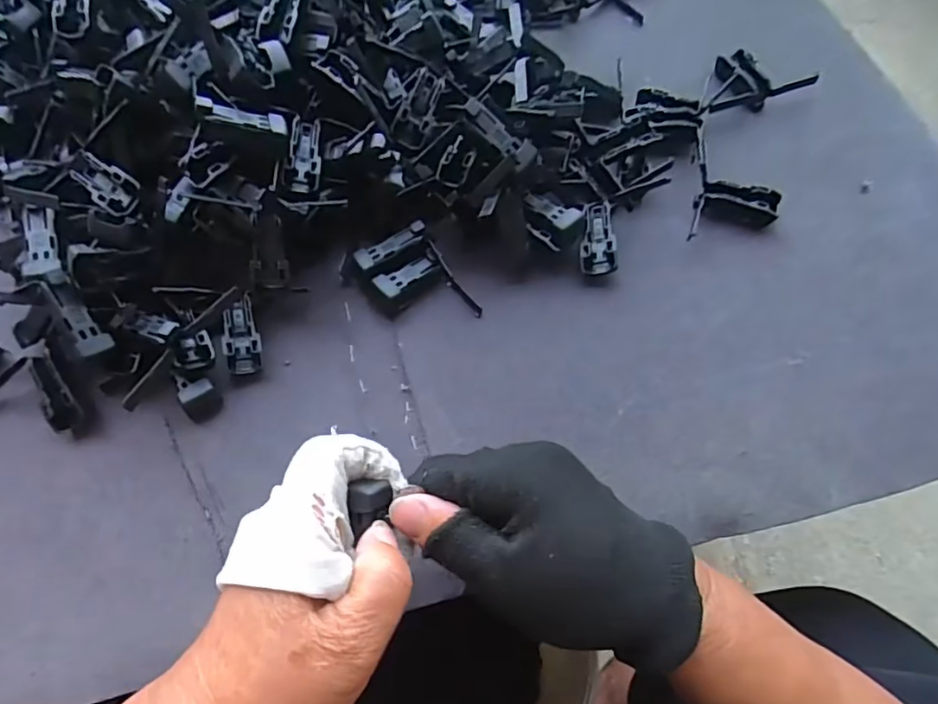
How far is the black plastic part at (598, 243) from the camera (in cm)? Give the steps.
Edge pixels: (595, 202), (599, 276)
Physical span ≈ 4.5 cm
Apparent span = √((599 - 595)² + (276 - 202)²) = 74 px
Focal length ≈ 580 px
Depth = focal length × physical span / apparent span = 580 × 4.5 / 74 = 35.3 cm
